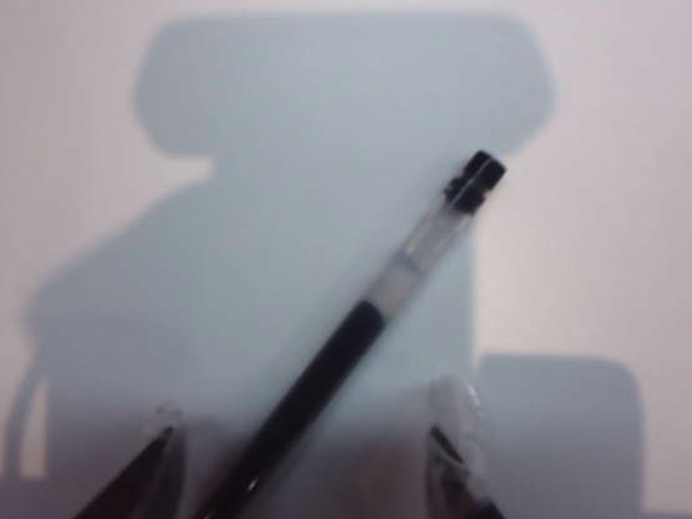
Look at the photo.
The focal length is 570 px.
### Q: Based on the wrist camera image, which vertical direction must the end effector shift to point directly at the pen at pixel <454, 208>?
For the jaws to point directly at the pen at pixel <454, 208>, the camera frame direction is up.

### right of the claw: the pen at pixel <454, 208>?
yes

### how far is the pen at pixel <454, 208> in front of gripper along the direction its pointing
Looking down the gripper's axis, the fingertips are behind the pen at pixel <454, 208> by 3.7 cm.

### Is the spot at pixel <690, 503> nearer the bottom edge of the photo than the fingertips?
Yes.

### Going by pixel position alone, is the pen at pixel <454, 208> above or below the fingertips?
In the shot, the pen at pixel <454, 208> is above the fingertips.

